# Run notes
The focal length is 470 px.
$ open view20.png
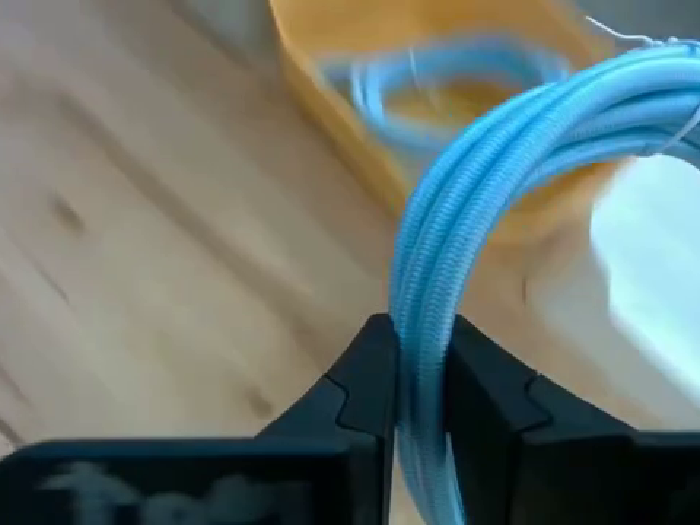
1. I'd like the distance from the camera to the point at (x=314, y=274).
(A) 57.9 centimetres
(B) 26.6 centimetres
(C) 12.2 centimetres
(B)
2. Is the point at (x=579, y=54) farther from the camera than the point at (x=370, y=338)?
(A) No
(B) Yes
(B)
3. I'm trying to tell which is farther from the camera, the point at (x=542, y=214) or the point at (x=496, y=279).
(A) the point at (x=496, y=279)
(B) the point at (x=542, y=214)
(A)
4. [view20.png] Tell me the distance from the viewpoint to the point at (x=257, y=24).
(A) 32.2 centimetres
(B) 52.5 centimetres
(A)
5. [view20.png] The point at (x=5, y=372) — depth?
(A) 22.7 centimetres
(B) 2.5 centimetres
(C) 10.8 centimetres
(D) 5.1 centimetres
(A)
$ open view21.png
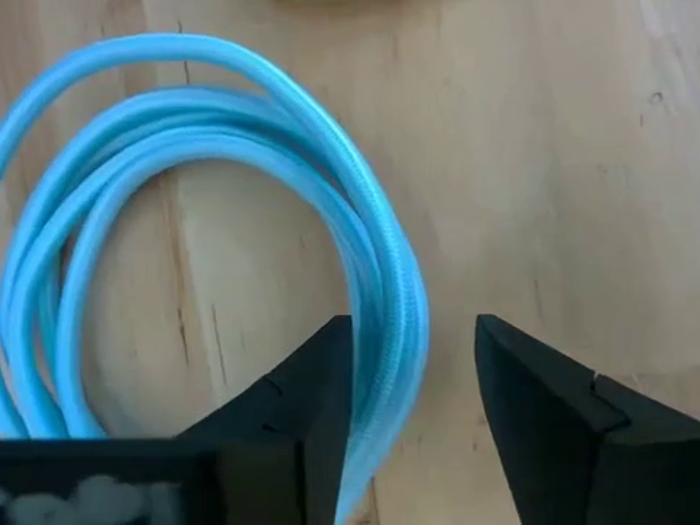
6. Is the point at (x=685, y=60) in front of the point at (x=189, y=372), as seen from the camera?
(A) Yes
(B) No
(A)
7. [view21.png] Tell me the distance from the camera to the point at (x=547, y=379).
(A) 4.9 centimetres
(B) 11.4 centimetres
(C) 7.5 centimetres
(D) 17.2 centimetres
(C)
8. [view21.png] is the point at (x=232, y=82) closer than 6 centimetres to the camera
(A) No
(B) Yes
(A)
